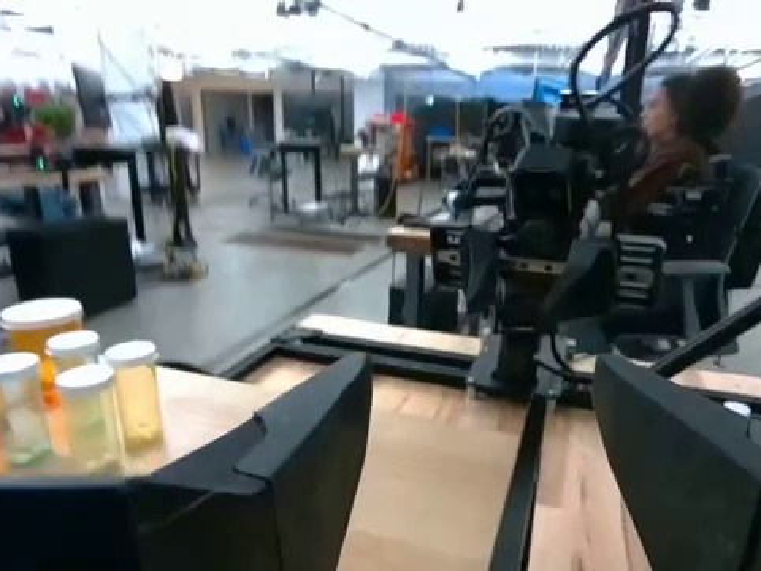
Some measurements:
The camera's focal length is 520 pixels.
If the image is rotated 180 degrees, which side of the small pale bottle at [10, 371] does the pale yellow bottle at [130, 356] end up on: right or left?
Left
If the pale yellow bottle at [130, 356] were nudged slightly to the left from the camera's view, would the pale yellow bottle at [130, 356] and the small pale bottle at [10, 371] end up closer together or further apart?
Closer together
